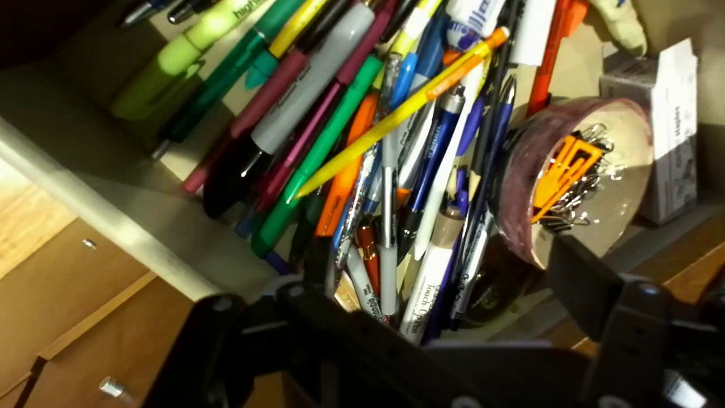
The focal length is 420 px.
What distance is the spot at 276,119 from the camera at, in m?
0.208 m

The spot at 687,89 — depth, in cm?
24.7 cm

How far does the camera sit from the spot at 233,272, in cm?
21.2 cm

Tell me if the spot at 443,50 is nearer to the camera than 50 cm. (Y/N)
Y

